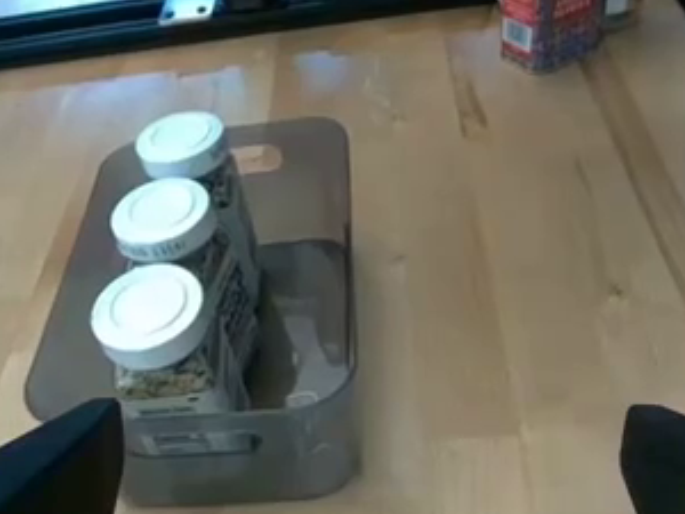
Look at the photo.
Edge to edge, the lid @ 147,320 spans 4.2 cm.
